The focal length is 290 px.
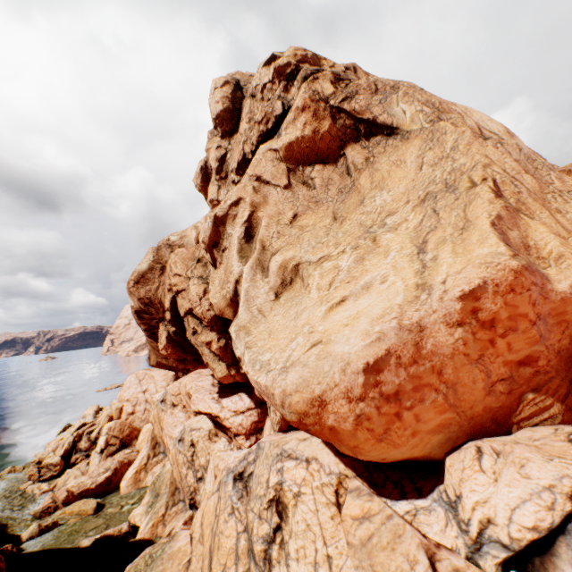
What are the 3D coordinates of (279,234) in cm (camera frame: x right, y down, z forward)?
(-28, -216, 1202)

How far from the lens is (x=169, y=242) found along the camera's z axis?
27.3 metres

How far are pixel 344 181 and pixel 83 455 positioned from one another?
44.6 meters

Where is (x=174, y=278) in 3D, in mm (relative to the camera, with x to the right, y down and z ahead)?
(-6438, -440, 16547)

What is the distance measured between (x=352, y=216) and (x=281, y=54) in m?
13.8

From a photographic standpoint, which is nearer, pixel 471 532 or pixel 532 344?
pixel 471 532

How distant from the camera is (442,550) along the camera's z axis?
21.7 feet

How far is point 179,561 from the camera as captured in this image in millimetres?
12375

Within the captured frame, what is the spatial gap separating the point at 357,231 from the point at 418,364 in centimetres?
544

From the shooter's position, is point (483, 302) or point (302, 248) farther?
point (302, 248)

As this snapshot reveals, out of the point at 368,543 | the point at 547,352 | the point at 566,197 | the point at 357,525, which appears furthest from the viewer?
the point at 566,197

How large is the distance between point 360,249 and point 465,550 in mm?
8205

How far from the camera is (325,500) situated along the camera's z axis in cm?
852

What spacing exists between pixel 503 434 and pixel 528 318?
12.1 feet

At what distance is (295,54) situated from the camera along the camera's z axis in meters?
17.9

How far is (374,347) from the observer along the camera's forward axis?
23.9 feet

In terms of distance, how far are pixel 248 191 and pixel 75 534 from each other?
1184 inches

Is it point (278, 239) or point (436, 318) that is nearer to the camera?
point (436, 318)

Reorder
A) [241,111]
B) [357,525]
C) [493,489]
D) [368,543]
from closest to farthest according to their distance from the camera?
1. [493,489]
2. [368,543]
3. [357,525]
4. [241,111]

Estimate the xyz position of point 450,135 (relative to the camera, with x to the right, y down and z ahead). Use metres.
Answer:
(7.32, -6.72, 12.76)

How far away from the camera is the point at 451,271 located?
7641 millimetres

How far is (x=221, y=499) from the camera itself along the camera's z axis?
10430mm

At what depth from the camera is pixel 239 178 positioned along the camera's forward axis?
56.4 feet
